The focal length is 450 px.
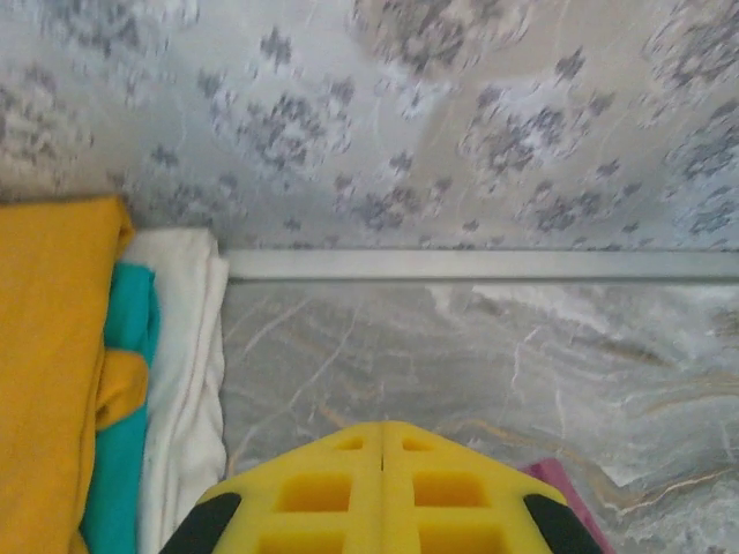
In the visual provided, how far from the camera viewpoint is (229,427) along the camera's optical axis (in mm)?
246

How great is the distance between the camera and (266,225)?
0.920ft

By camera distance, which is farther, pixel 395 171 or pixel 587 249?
pixel 587 249

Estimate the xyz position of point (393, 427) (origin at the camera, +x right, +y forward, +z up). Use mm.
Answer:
(3, 86, -29)

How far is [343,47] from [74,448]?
0.19 m

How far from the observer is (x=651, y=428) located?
0.896 feet

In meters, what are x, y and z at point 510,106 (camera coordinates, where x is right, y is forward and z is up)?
(0.060, 0.199, 0.076)

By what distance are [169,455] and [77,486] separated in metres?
0.04

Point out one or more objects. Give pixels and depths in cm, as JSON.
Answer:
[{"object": "yellow shirt", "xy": [46, 368], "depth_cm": 19.4}]

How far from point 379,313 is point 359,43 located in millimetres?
160

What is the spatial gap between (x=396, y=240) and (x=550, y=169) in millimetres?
108

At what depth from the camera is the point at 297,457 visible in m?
0.07

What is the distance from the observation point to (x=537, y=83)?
188 mm

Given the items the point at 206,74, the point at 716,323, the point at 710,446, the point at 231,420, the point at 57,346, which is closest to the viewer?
the point at 206,74

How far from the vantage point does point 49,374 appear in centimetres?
19.3

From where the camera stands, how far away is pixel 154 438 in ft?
0.72

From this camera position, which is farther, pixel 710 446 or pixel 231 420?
pixel 710 446

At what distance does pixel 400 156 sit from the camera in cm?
22.7
